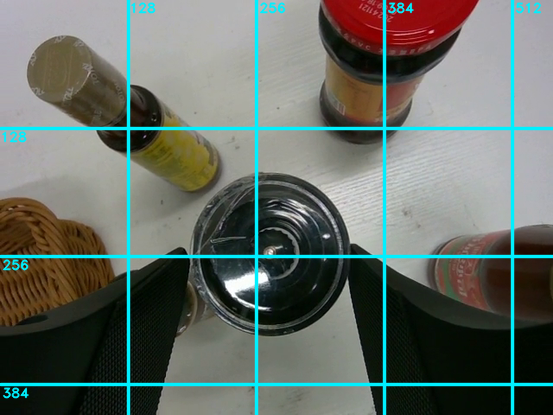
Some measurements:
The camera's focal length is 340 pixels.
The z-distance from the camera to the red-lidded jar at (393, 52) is 139 millimetres.
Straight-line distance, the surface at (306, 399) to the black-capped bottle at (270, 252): 167 millimetres.
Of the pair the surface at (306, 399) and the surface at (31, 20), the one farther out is the surface at (31, 20).
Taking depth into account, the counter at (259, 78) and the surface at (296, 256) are 199 millimetres apart.
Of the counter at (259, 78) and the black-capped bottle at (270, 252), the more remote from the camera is the counter.
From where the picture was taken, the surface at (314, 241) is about 130 millimetres away.
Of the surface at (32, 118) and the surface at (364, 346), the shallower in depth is the surface at (364, 346).
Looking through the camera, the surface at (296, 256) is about 130 millimetres away.
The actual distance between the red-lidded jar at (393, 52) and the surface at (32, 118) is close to 315 millimetres.
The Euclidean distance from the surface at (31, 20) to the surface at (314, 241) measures 363 millimetres.
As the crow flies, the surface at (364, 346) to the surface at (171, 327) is 72 millimetres.
